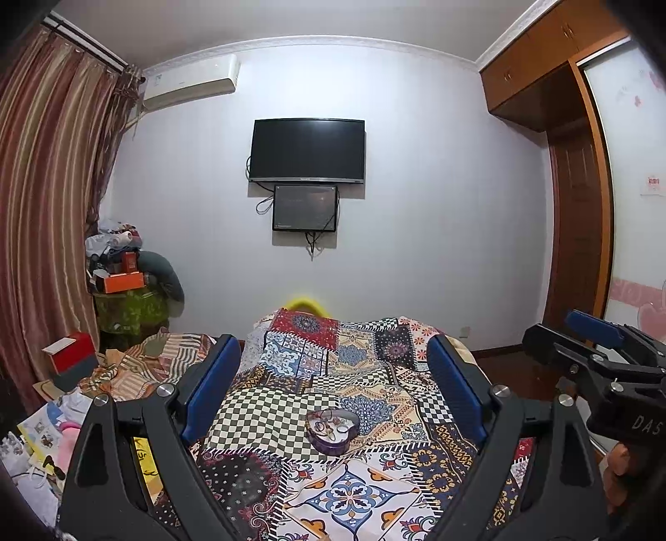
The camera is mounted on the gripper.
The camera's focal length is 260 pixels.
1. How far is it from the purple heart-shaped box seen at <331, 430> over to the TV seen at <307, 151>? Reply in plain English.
The purple heart-shaped box seen at <331, 430> and the TV seen at <307, 151> are 1.50 meters apart.
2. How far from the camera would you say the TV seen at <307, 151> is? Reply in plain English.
The distance from the camera to the TV seen at <307, 151> is 1.48 meters.
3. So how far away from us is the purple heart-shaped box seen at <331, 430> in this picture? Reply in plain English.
The purple heart-shaped box seen at <331, 430> lies at roughly 0.39 meters from the camera.
